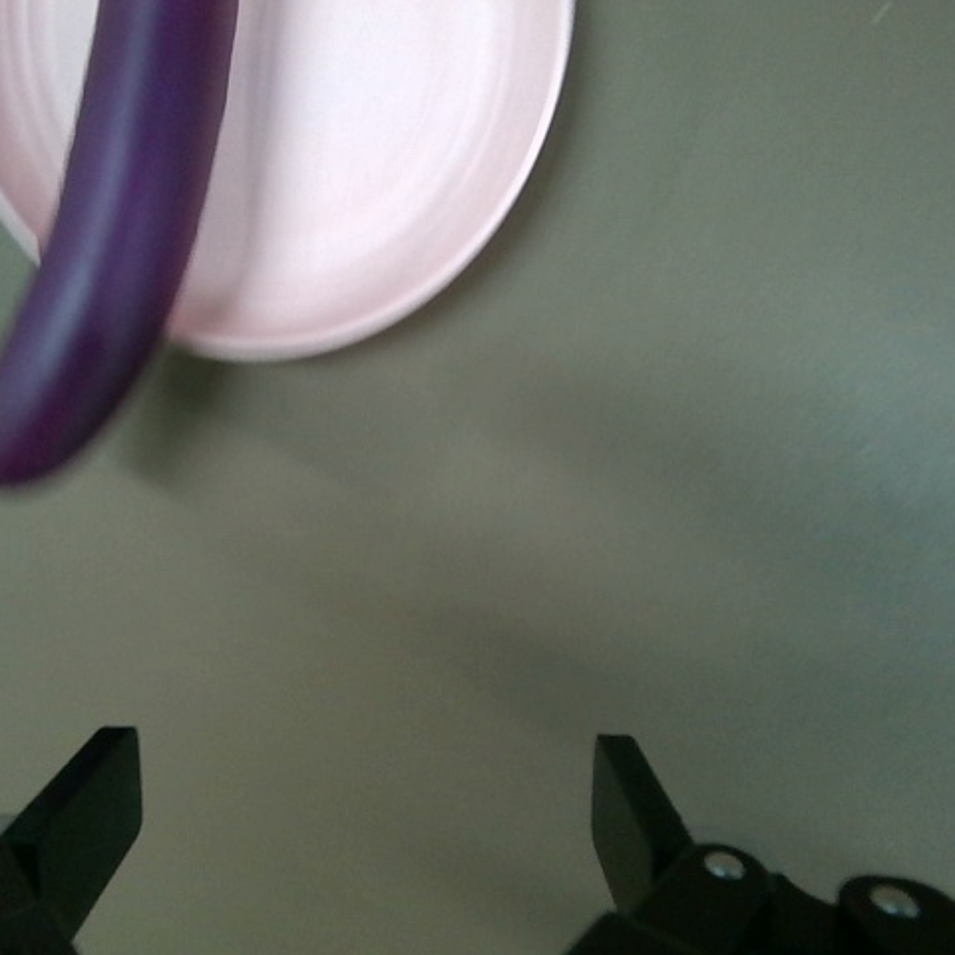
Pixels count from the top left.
[request] Someone who gets it right says the eggplant at (100, 257) is on which side of the gripper in the camera view, left or right?
[reply] left
[request] Would you disagree or agree with calling it a mistake to say the eggplant at (100, 257) is left of the gripper from the camera's view?
[reply] disagree
